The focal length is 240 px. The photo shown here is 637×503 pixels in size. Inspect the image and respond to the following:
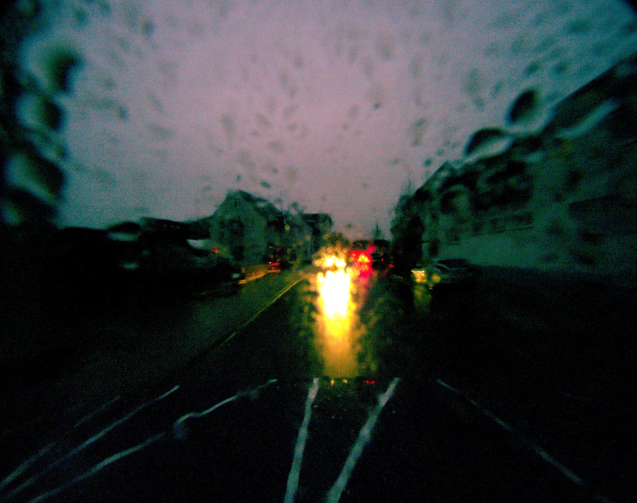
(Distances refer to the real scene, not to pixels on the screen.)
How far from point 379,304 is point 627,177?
8680 millimetres

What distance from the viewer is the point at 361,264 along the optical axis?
53716 millimetres

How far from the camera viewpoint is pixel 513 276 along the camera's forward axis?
12.3 meters

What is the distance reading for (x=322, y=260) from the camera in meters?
57.8

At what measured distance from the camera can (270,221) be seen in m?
38.4

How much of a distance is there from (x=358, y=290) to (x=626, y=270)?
29.0 feet

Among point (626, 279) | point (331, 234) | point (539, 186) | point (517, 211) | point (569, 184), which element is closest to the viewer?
point (626, 279)

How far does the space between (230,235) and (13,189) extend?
3931 cm

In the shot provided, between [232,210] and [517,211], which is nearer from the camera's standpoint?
[517,211]

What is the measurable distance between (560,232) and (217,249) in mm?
25826

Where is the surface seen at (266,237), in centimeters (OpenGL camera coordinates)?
(-849, 217, -3845)

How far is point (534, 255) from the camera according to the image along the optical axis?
11084mm

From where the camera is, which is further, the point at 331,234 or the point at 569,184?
the point at 331,234

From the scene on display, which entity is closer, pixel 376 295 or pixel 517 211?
pixel 376 295

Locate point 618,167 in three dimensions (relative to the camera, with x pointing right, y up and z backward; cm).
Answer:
(970, 269, -793)

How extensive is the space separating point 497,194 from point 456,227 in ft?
16.9

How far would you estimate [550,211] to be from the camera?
10.3m

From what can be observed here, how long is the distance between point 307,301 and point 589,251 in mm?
10403

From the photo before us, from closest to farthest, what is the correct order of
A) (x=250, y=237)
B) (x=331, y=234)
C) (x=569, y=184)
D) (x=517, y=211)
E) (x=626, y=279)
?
(x=626, y=279) < (x=569, y=184) < (x=517, y=211) < (x=250, y=237) < (x=331, y=234)

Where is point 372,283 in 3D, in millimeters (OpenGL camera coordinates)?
(3163, -1924, -14178)

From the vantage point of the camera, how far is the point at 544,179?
34.9 ft

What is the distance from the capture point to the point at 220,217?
134ft

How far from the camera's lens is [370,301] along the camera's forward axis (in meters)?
8.70
